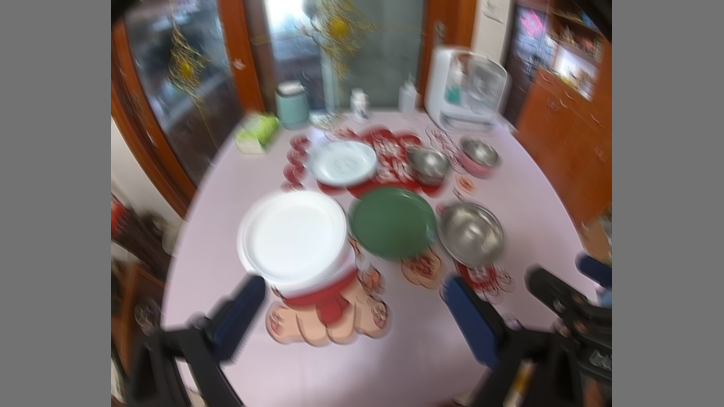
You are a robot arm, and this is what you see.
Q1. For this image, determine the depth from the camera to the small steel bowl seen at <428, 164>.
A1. Its depth is about 20.1 inches.

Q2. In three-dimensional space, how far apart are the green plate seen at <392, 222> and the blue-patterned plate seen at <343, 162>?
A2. Approximately 8.5 inches.

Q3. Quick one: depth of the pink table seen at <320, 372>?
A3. Estimated at 9.9 inches.

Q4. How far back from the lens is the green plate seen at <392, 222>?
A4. Maybe 16.9 inches.

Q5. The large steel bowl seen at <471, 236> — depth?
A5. 16.1 inches or so.

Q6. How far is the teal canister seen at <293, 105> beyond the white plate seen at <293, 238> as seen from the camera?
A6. 8.4 inches farther.

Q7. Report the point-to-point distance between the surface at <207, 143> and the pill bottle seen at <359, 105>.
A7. Approximately 30.6 inches.

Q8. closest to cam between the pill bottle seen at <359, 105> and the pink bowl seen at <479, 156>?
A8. It's the pink bowl.

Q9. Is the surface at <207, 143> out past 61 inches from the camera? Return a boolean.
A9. False

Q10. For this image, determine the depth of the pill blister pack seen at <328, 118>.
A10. The pill blister pack seen at <328, 118> sits about 27.8 inches away.

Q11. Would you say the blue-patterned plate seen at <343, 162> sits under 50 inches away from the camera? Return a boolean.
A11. True

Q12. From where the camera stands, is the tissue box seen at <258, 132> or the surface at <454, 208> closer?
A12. The surface at <454, 208> is closest.

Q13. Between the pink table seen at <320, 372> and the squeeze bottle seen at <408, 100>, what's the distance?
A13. Just about 31.0 inches.

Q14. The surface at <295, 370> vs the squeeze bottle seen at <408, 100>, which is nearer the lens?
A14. Looks like the surface at <295, 370>.

